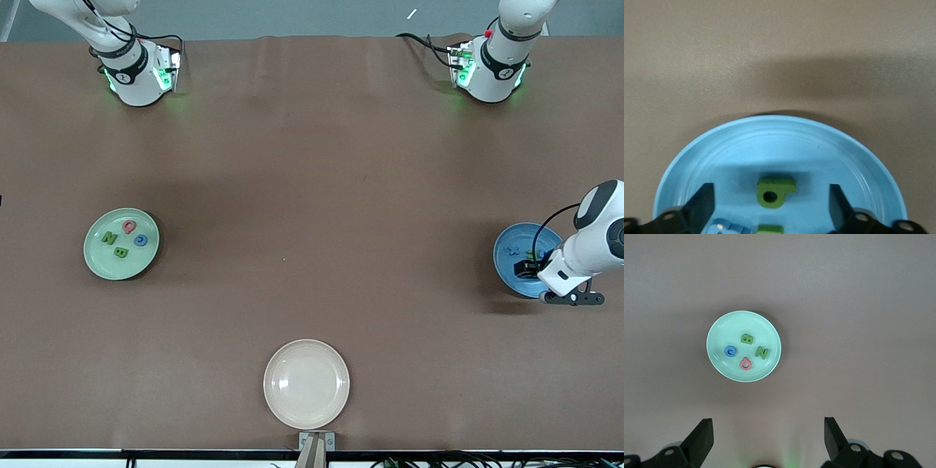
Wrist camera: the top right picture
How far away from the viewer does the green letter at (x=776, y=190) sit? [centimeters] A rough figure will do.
16 centimeters
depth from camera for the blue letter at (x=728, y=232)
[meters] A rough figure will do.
0.18 meters
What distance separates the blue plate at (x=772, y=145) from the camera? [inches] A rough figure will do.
6 inches
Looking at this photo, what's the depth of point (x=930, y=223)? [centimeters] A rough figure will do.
17 centimeters
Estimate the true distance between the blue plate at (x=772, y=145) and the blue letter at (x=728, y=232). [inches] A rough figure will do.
4 inches
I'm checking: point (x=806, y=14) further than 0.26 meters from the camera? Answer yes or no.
no
